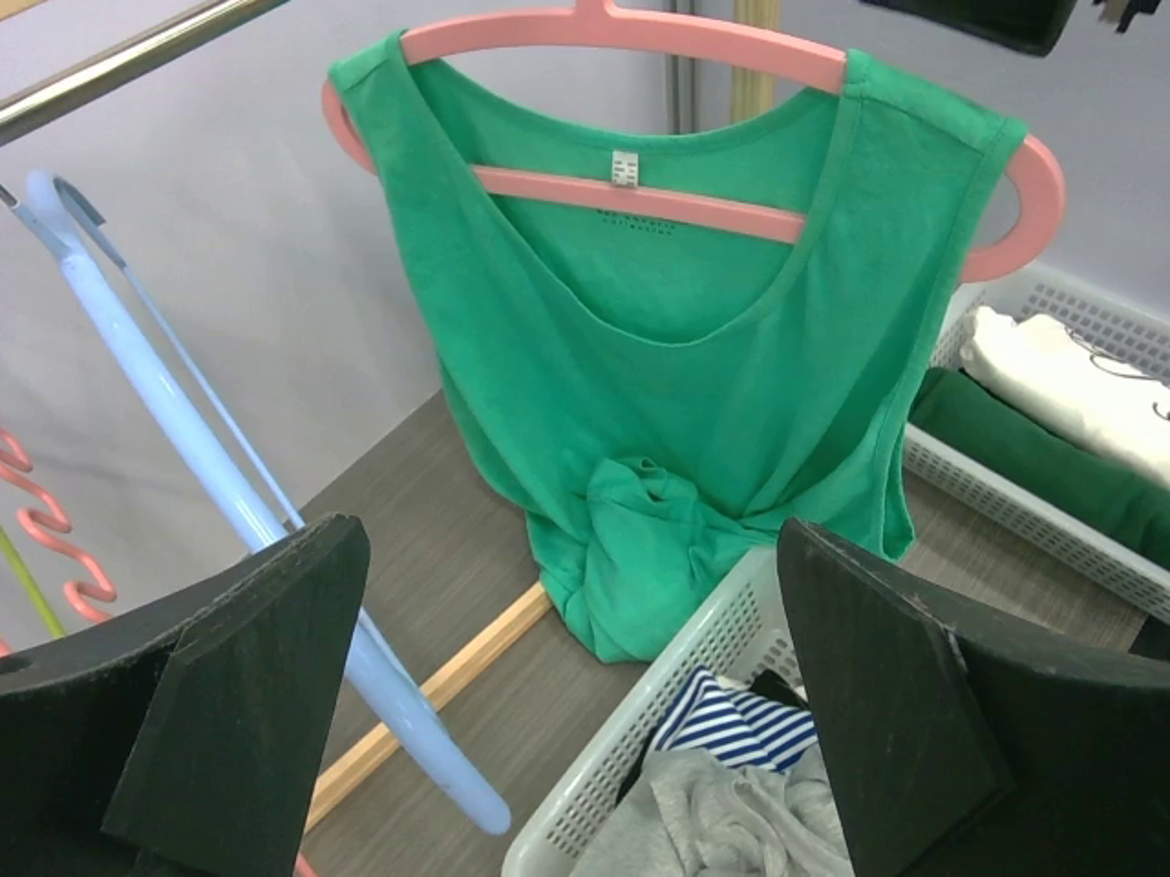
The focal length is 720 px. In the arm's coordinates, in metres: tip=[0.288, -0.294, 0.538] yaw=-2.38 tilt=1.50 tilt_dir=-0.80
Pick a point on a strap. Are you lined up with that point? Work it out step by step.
Strap: pixel (924, 128)
Spot straight below the gripper: (659, 820)
Offset right in the picture ≈ 0.139 m
Offset up in the picture ≈ 0.204 m
Picture right, in the arm's axes = (cos(yaw), sin(yaw)) = (cos(-2.38), sin(-2.38)) = (-0.724, -0.690)
Picture up, in the arm's axes = (-sin(yaw), cos(yaw)) = (0.690, -0.724)
Move = offset right · picture right + offset up · picture up = 0.139 · (-0.724, -0.690) + 0.204 · (0.690, -0.724) = (0.040, -0.244) m
New position = tip + move = (0.288, -0.294) + (0.040, -0.244) = (0.328, -0.538) m
Distance to move = √(0.040² + (-0.244)²) = 0.247 m
Lined up (within 0.02 m)? 0.247 ≥ 0.02, so no
